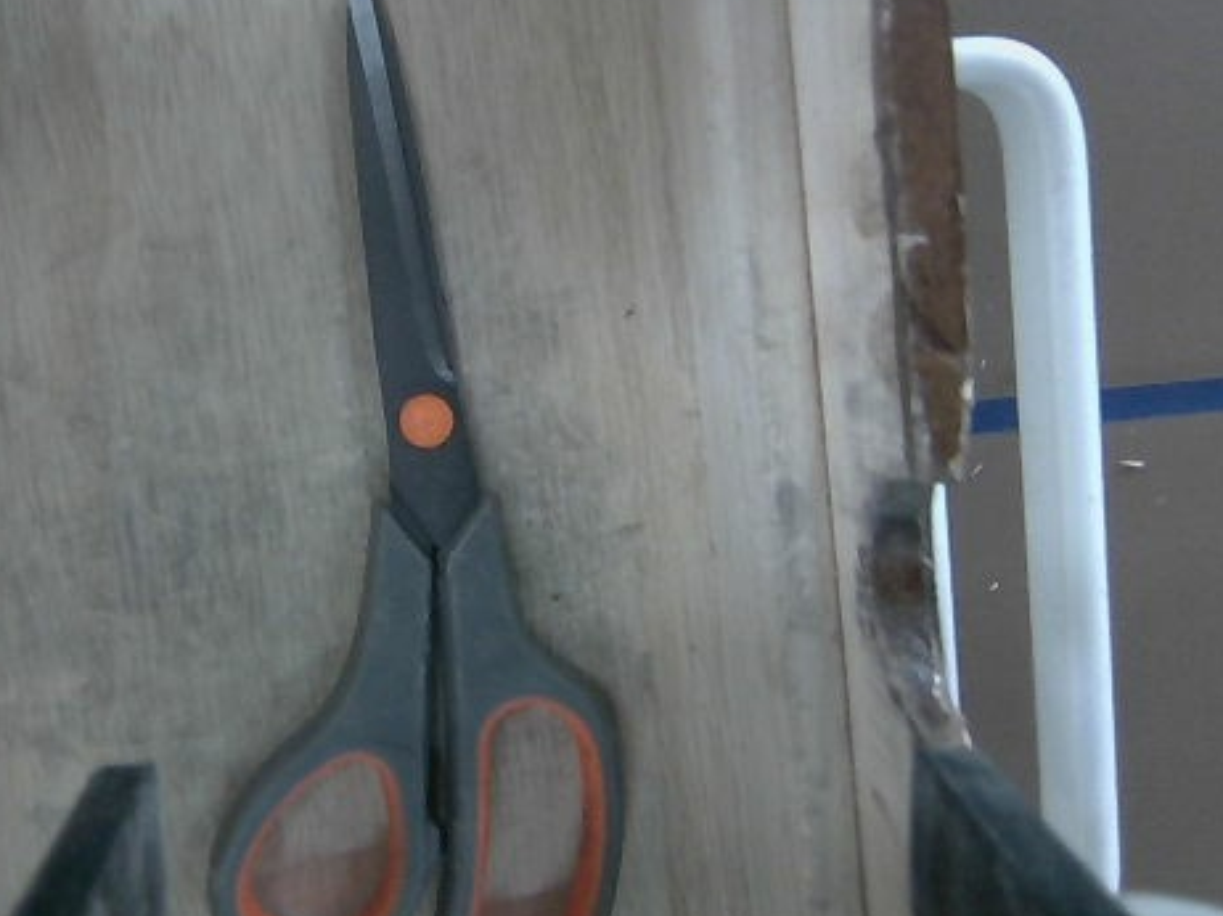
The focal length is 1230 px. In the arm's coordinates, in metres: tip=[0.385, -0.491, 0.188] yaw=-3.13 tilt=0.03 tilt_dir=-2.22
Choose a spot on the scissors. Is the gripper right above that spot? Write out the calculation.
Scissors: pixel (424, 581)
Spot straight below the gripper: (498, 623)
Offset right in the image: about -0.013 m
Offset up in the image: about 0.009 m
Image right, in the arm's axes = (cos(yaw), sin(yaw)) = (cos(-3.13), sin(-3.13)) = (-1.000, -0.012)
Image up, in the arm's axes = (-sin(yaw), cos(yaw)) = (0.012, -1.000)
Move = offset right * image right + offset up * image up = -0.013 * (-1.000, -0.012) + 0.009 * (0.012, -1.000) = (0.013, -0.009) m
Goal = tip + move = (0.385, -0.491) + (0.013, -0.009) = (0.398, -0.500) m
Distance to move = sqrt(0.013^2 + (-0.009)^2) = 0.016 m
Lined up (within 0.02 m)? 0.016 < 0.02, so yes
